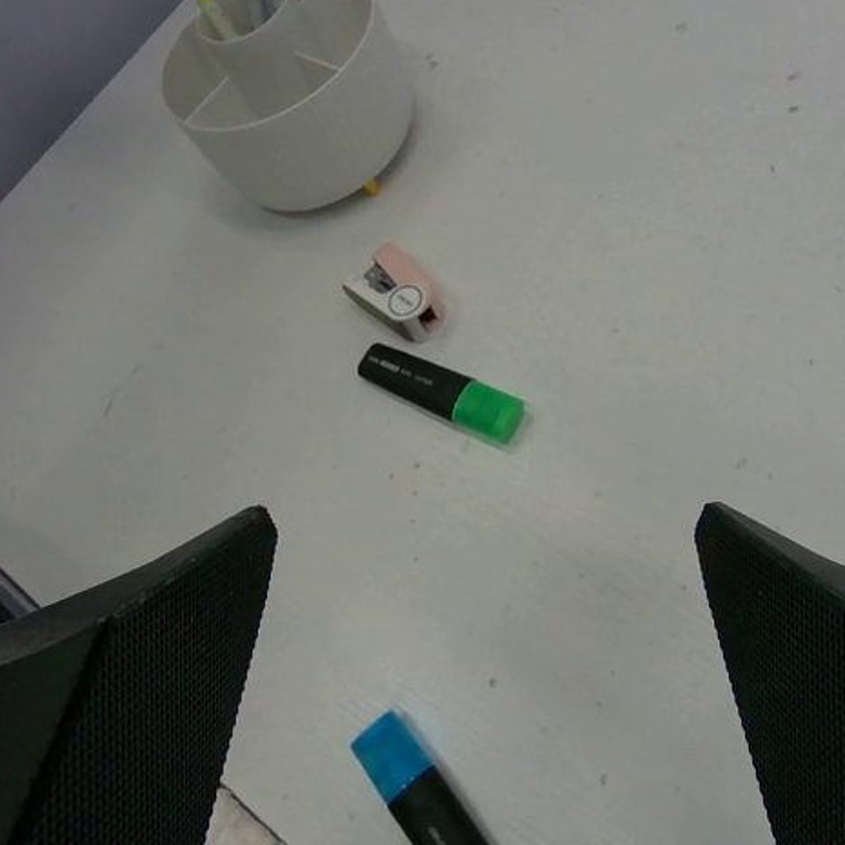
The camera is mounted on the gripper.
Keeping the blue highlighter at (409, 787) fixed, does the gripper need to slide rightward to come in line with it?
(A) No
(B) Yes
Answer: A
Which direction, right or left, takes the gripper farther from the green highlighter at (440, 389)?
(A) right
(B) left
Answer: A
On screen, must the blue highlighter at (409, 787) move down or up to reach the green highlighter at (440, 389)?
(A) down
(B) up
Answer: B
